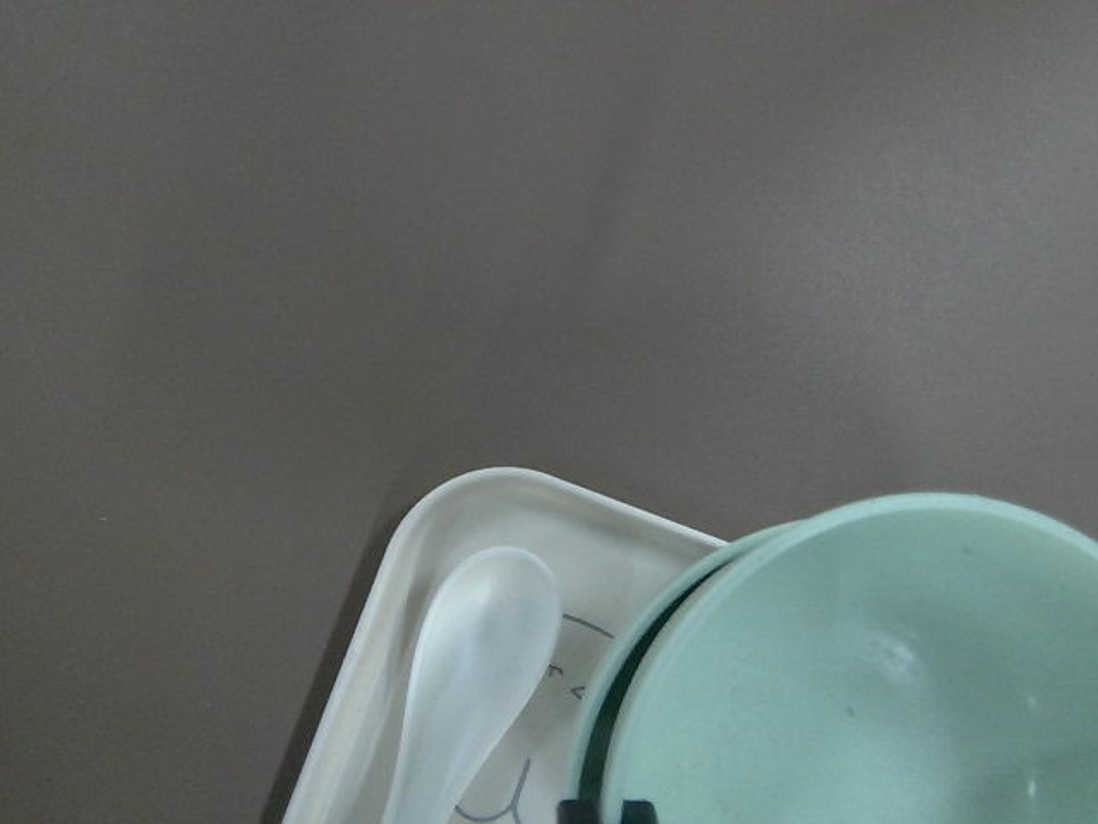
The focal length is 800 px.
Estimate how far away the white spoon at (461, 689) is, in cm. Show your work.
Actual size ≈ 3.1 cm
Edge pixels: (411, 672), (520, 709)
Size in pixels = √((520 − 411)² + (709 − 672)²) = 115 px
Depth = focal length × actual size / size in pixels = 800 × 3.1 / 115 = 21.6 cm
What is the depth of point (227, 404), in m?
0.231
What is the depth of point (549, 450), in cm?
23.9
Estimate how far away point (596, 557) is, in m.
0.235
